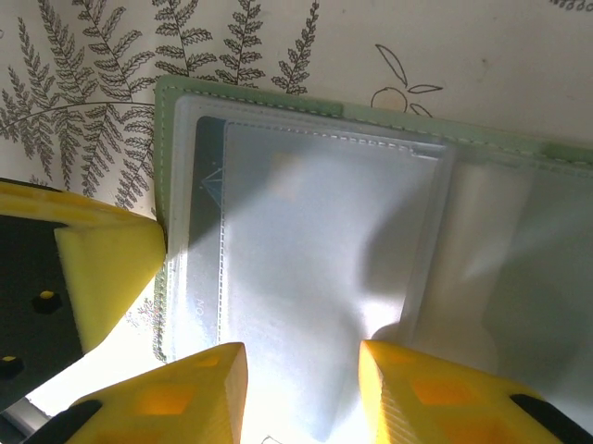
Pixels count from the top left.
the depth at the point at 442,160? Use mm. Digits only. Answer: 81
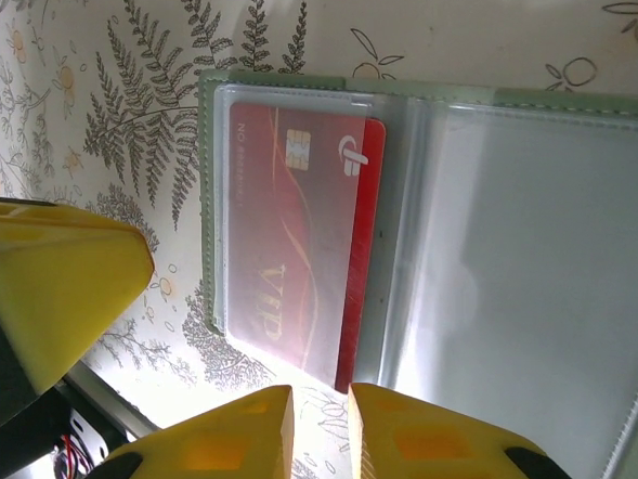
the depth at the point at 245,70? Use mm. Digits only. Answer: 145
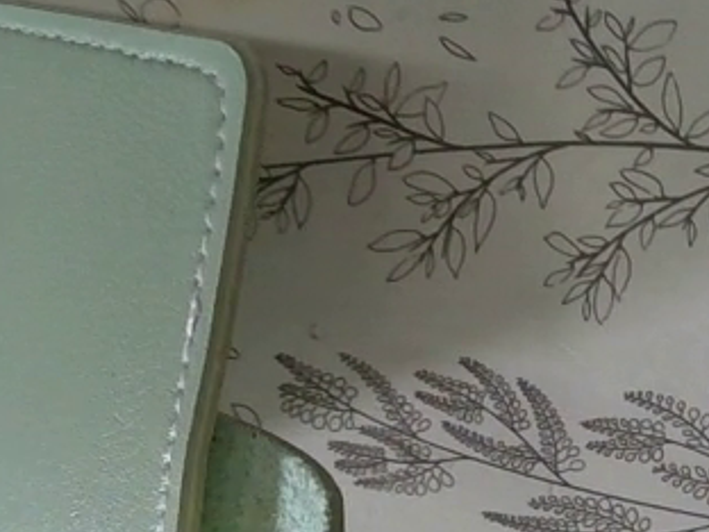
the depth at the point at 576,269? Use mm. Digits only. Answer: 134
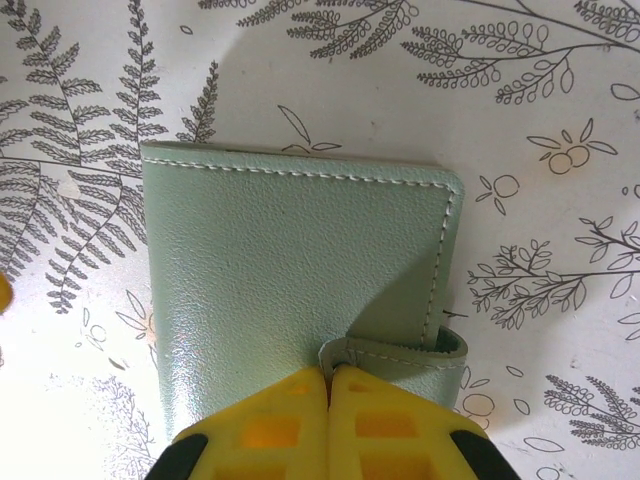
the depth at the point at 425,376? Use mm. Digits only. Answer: 92
